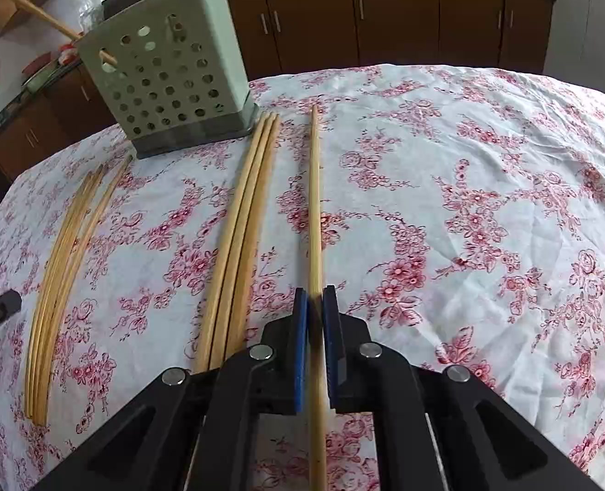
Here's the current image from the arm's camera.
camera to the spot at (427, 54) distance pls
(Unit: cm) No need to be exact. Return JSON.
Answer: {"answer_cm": 105}
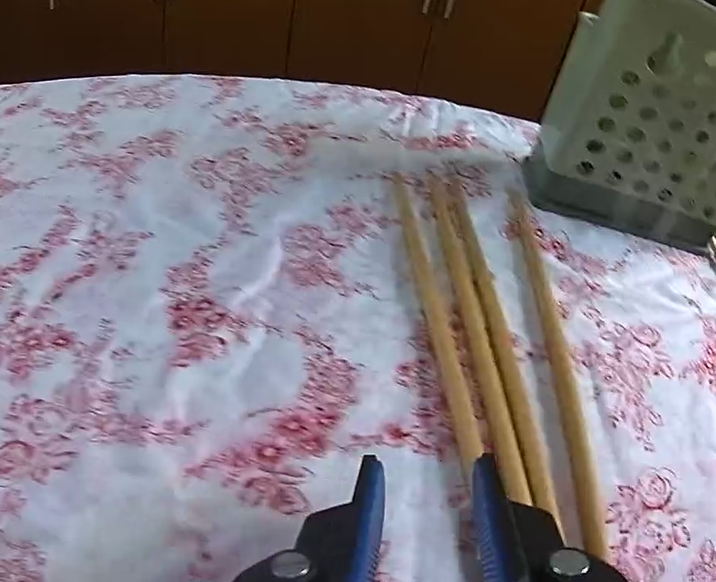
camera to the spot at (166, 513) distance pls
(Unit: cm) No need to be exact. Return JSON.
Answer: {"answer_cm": 12}
